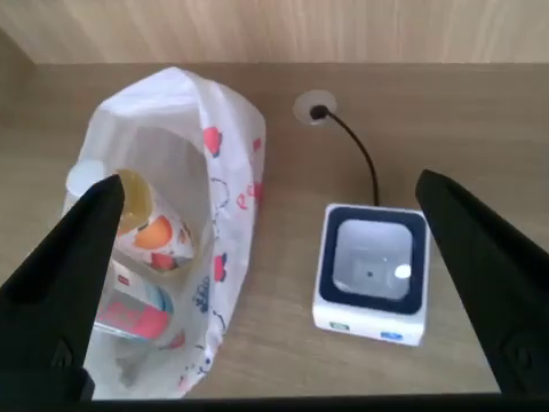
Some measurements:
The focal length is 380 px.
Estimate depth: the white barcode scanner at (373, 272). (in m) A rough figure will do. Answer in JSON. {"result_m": 0.34}
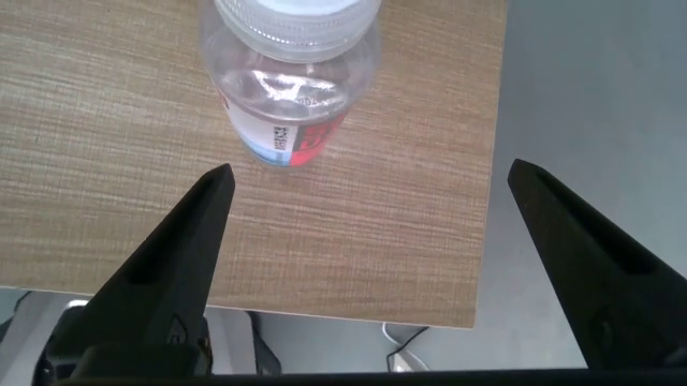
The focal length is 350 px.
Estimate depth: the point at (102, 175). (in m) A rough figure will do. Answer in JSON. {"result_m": 0.24}
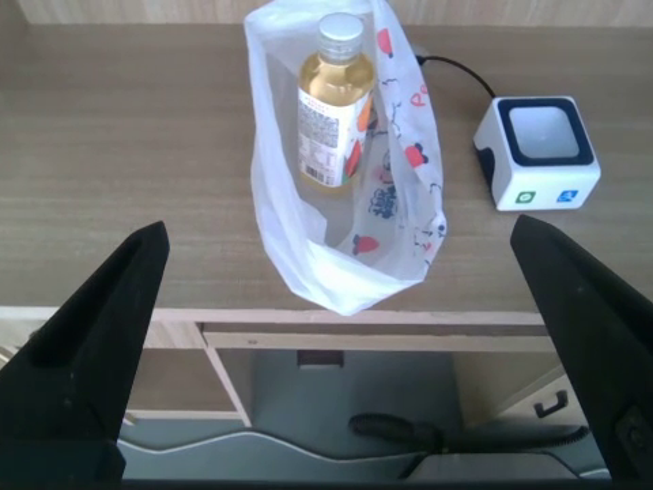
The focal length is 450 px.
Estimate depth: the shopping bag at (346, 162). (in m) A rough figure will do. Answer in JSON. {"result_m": 0.46}
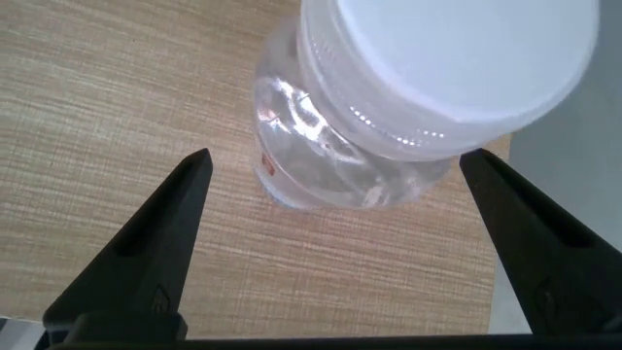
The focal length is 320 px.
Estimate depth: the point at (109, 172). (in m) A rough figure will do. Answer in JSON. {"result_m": 0.21}
